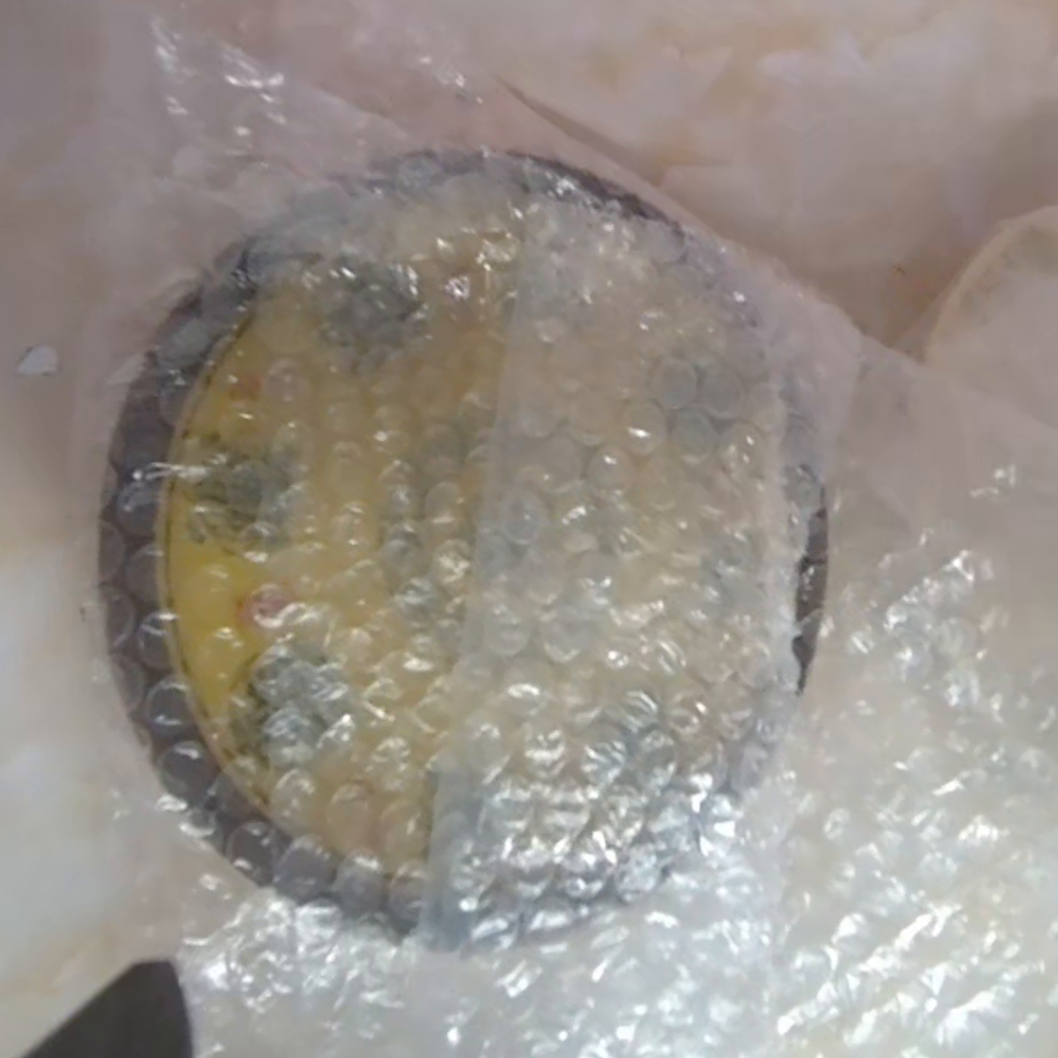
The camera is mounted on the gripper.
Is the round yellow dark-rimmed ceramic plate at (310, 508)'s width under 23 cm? yep
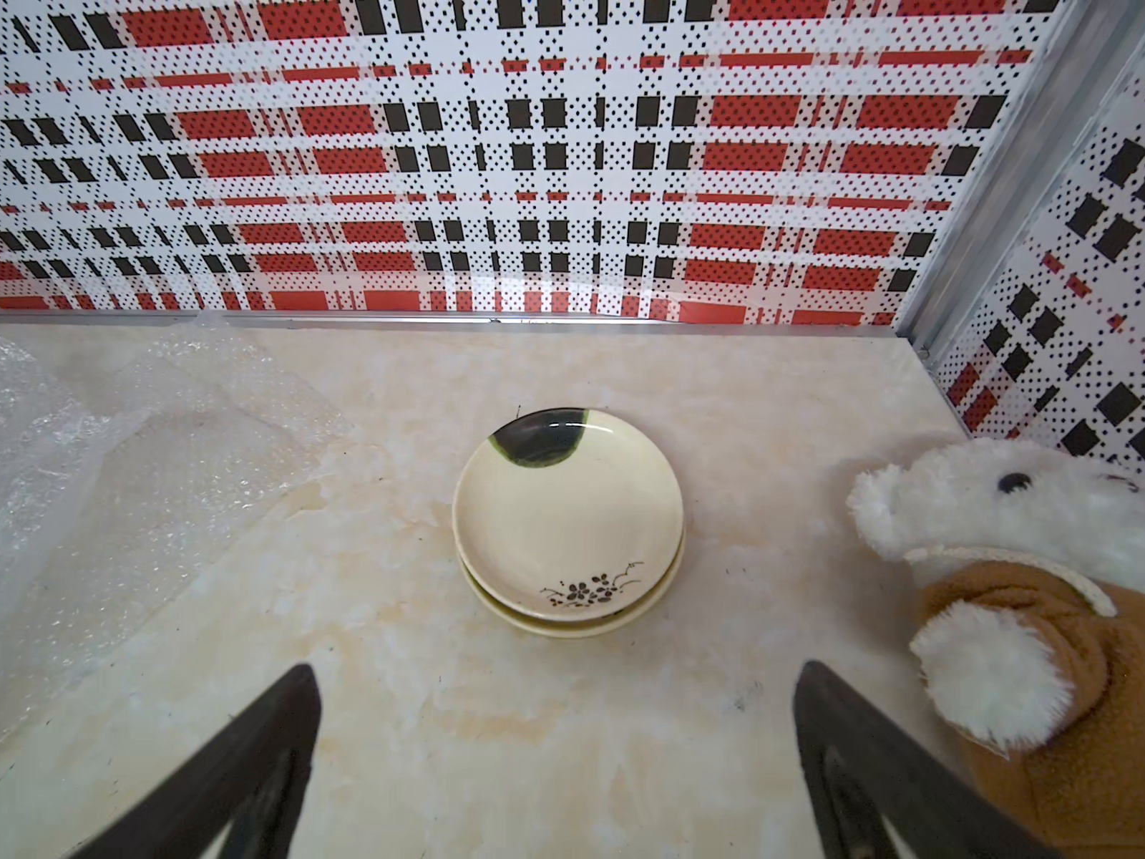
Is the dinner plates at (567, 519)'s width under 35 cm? yep
